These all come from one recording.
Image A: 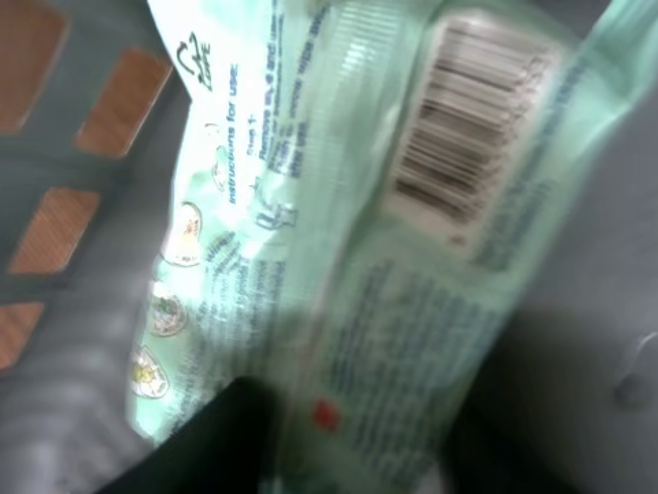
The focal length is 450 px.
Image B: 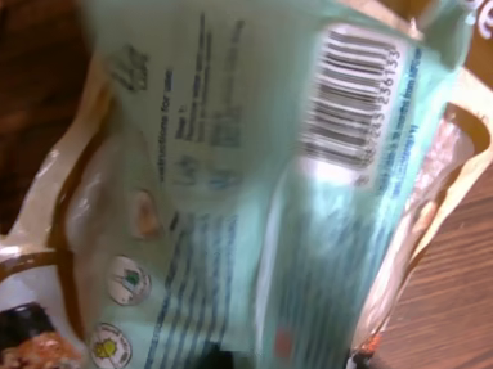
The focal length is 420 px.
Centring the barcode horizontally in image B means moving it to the left.
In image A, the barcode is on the right.
